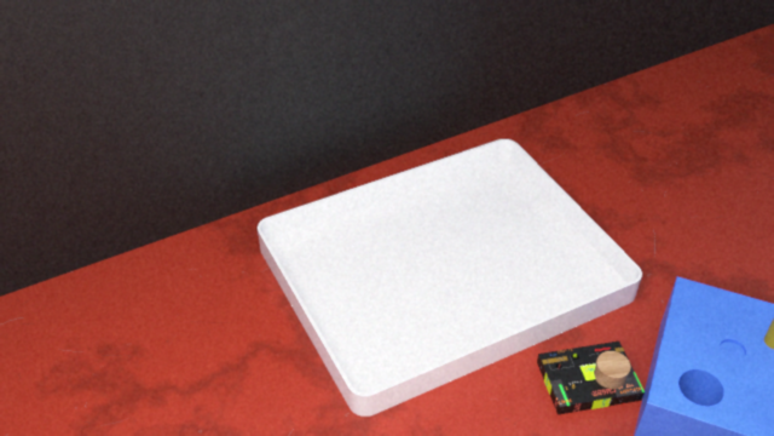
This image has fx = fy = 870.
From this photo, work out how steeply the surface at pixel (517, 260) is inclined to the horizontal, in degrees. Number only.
0
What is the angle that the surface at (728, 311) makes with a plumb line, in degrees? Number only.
90
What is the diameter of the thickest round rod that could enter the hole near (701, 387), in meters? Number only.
0.029
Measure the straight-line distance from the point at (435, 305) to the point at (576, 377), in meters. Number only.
0.124
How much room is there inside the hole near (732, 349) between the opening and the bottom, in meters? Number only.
0.003
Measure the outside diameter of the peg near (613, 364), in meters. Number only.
0.024
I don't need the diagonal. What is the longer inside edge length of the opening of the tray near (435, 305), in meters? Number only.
0.251
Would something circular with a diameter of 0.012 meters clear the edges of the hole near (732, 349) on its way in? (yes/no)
Yes
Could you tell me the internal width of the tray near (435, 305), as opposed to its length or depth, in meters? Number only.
0.195
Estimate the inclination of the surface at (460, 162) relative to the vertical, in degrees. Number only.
0
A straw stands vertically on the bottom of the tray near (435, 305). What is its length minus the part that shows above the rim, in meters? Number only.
0.023
